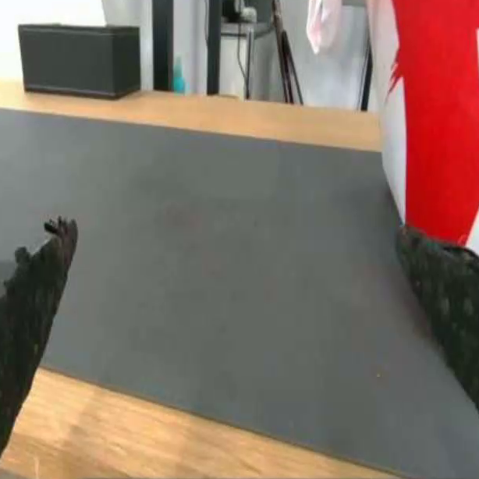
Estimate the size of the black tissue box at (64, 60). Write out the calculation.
True size ~ 23.1 cm
Edge pixels: (21, 59), (139, 63)
Apparent size = sqrt((139 - 21)**2 + (63 - 59)**2) = 118 px
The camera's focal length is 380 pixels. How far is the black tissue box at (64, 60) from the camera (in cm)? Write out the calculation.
Distance from the camera = focal length * true size / apparent size = 380 * 23.1 / 118 = 74.4 cm
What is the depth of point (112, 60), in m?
0.703
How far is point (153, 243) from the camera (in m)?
0.328
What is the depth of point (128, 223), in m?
0.354
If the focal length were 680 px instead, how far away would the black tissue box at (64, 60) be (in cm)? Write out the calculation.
Distance from the camera = focal length * true size / apparent size = 680 * 23.1 / 118 = 133.1 cm
